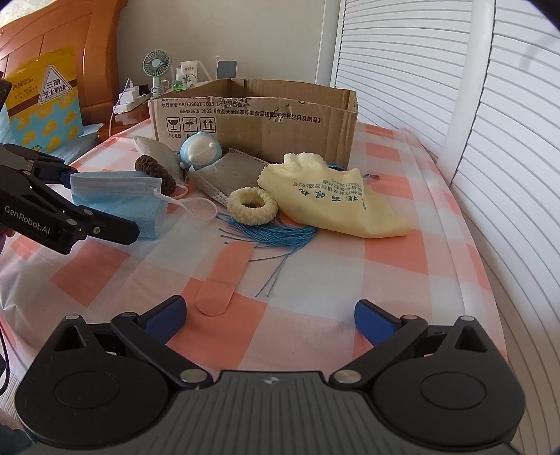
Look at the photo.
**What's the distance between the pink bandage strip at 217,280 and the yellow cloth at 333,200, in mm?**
118 millimetres

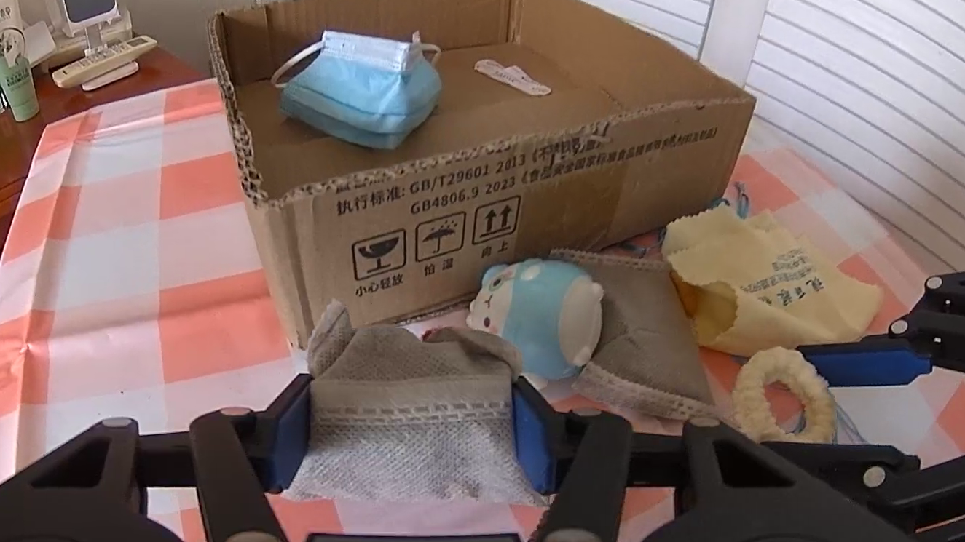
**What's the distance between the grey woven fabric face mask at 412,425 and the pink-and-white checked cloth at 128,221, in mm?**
223 millimetres

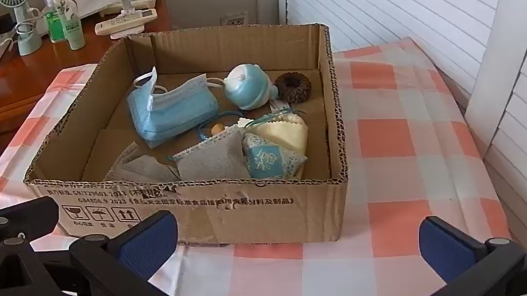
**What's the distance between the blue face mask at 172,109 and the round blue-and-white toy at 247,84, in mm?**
76 millimetres

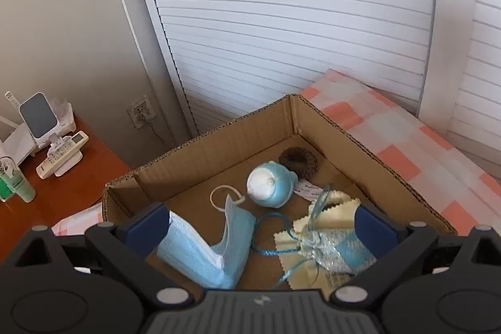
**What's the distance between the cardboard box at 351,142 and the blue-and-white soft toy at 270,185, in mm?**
88 millimetres

